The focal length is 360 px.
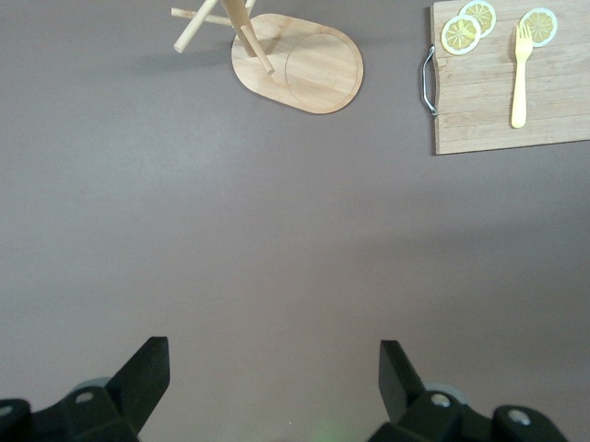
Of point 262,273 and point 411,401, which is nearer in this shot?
point 411,401

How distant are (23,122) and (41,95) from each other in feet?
0.18

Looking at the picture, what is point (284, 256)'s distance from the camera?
0.64 meters

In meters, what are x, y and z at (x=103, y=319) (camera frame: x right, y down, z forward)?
(-0.362, 0.176, 0.662)

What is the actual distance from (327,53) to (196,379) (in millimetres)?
633

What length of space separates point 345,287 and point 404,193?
0.649ft

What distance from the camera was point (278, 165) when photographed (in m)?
0.62

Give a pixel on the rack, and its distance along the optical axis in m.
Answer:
(304, 64), 0.581 m

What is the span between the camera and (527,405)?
2.248 ft

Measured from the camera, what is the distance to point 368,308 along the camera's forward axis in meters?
0.66

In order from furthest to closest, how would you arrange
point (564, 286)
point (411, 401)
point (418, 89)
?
1. point (564, 286)
2. point (418, 89)
3. point (411, 401)

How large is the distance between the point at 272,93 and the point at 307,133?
0.284 feet

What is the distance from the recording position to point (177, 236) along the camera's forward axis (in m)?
0.64

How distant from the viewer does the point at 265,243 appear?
0.64m

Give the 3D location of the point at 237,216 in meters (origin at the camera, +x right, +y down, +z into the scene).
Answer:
(-0.107, -0.014, 0.631)

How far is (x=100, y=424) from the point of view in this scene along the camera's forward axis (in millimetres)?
95

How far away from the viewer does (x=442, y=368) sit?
2.212 ft
